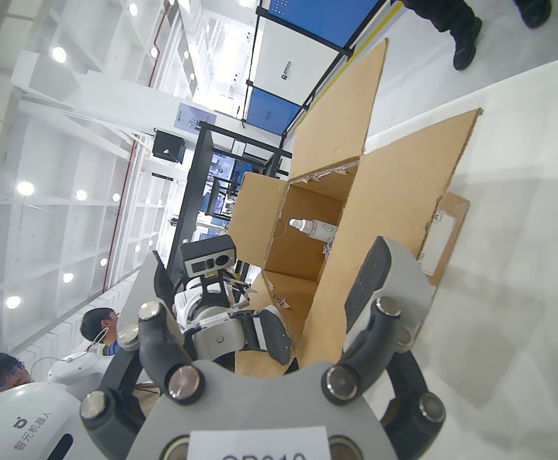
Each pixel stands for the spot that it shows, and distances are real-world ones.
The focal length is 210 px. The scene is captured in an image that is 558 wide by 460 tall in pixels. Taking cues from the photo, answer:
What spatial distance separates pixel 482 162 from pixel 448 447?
1.035ft

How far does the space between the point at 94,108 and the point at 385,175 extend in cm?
423.0

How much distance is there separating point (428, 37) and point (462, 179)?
1574 millimetres

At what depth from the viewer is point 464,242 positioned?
234 millimetres

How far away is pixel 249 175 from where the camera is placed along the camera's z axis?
0.528m

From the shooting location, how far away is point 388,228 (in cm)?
15.8

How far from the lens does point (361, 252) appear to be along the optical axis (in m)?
0.181

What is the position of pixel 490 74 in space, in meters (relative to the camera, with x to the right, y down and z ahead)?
(0.881, -0.633, 0.747)

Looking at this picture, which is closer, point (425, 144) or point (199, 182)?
point (425, 144)

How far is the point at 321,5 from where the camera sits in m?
1.839

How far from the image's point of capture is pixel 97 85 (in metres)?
2.822

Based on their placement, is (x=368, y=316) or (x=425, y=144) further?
(x=425, y=144)

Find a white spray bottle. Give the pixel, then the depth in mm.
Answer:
(312,228), 430 mm

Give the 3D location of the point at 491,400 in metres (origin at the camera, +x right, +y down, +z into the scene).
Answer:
(0.203, 0.160, 0.173)

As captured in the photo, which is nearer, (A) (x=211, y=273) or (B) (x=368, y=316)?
(B) (x=368, y=316)

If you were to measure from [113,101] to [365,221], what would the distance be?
4.150 metres

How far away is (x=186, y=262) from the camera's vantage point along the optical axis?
0.776 feet

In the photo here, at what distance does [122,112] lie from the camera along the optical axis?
9.809ft
